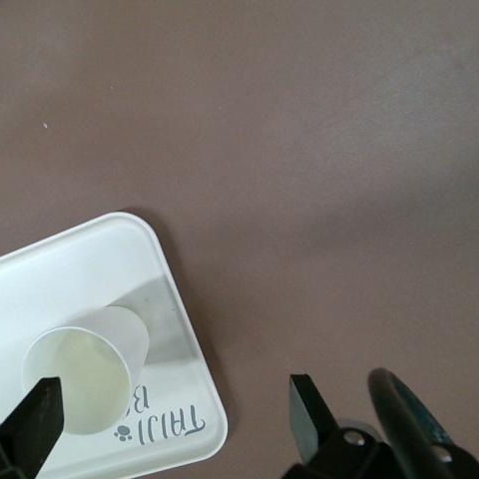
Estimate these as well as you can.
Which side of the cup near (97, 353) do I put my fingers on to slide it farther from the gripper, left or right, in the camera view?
Right.
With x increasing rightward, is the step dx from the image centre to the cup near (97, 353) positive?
No.
